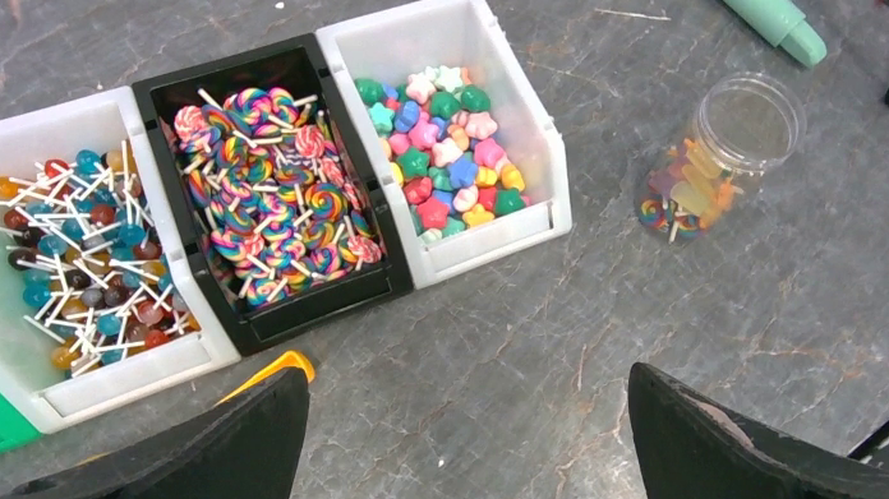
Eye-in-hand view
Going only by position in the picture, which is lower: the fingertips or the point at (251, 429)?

the point at (251, 429)

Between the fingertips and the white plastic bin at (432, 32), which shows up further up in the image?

the white plastic bin at (432, 32)

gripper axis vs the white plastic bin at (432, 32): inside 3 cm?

no

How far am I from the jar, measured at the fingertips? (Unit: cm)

about 26.7 cm

